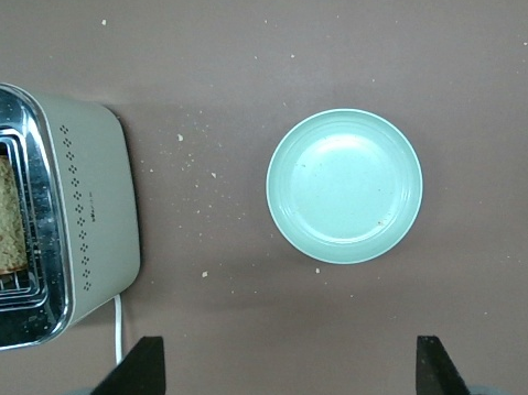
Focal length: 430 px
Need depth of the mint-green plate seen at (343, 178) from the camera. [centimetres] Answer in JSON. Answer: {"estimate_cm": 55.9}
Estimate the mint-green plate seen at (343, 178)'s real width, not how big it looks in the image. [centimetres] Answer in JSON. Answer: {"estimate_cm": 19.6}
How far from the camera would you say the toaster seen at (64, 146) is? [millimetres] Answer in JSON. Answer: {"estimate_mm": 409}
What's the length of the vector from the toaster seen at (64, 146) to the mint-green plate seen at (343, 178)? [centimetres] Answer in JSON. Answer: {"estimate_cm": 31.7}
